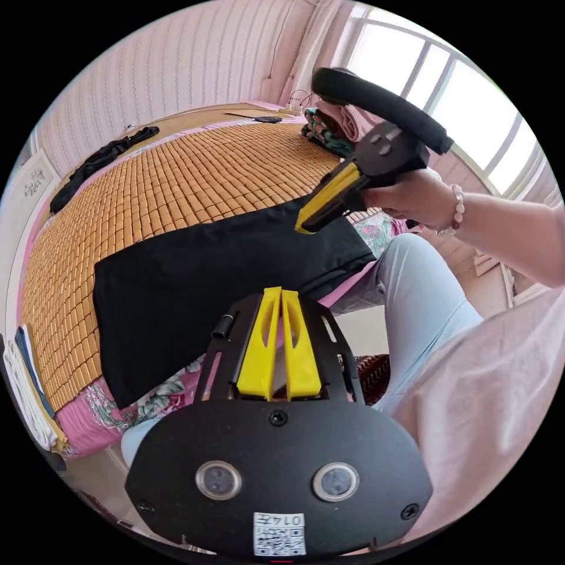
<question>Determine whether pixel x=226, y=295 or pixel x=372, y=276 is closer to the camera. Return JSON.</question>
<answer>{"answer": "pixel x=226, y=295"}</answer>
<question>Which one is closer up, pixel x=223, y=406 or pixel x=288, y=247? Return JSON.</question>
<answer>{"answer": "pixel x=223, y=406"}</answer>
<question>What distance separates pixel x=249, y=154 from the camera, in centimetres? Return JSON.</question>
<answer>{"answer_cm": 54.3}</answer>
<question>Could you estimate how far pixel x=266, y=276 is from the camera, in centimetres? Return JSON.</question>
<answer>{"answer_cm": 31.6}</answer>
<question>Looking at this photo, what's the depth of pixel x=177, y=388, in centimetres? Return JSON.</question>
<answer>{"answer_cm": 22.7}</answer>
